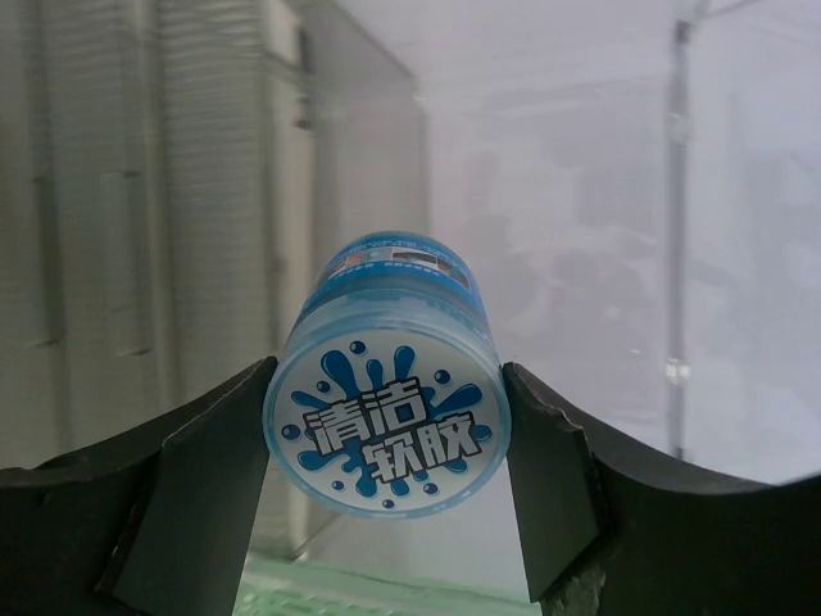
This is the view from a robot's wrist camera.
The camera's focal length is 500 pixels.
Can I get the width of the printed lid? Tell me briefly.
=> Width-wise, the printed lid comes in at 6.1 cm.
